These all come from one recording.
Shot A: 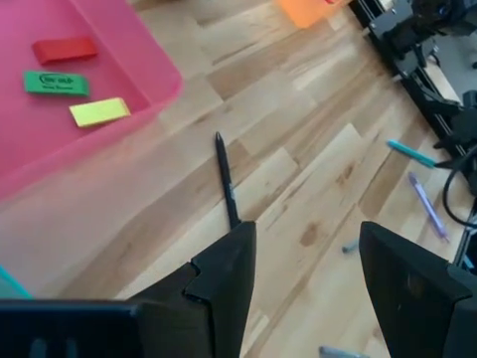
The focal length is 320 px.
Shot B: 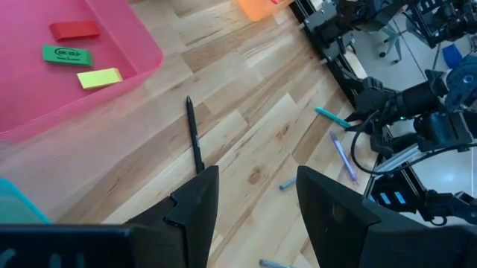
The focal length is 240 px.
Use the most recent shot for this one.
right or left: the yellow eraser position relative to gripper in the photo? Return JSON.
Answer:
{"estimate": "left"}
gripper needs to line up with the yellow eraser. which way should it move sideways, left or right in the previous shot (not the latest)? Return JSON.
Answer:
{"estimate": "left"}
